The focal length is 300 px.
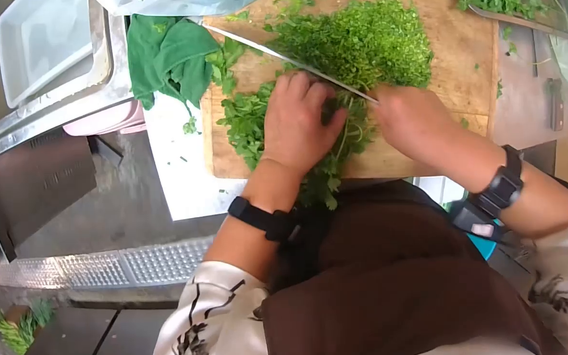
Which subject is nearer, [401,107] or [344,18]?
[401,107]

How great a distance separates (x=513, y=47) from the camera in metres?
0.402

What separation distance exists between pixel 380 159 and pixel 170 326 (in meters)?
0.367

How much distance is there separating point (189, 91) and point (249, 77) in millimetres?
90

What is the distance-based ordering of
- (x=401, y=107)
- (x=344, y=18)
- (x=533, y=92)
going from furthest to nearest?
(x=533, y=92) → (x=344, y=18) → (x=401, y=107)

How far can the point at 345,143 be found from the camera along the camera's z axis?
1.325 ft

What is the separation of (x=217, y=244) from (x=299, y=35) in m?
0.287

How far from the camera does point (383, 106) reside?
11.73 inches

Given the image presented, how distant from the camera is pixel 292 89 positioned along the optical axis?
13.29 inches

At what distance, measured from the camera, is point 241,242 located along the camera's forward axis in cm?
31.9

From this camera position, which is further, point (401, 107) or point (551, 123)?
point (551, 123)

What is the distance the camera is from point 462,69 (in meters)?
0.392

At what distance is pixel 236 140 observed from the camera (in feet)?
1.303

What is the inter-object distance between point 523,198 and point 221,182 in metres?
0.423

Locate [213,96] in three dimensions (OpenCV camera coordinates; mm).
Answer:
(-102, -113, 405)

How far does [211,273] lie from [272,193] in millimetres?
112

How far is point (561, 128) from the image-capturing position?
0.427m

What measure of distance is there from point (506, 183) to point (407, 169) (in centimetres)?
20.1

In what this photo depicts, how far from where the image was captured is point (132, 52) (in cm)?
38.3

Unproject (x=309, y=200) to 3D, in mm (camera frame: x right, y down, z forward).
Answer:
(35, 32, 408)

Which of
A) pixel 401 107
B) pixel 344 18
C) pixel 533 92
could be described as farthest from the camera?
pixel 533 92

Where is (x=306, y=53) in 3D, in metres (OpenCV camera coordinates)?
(0.028, -0.167, 0.376)
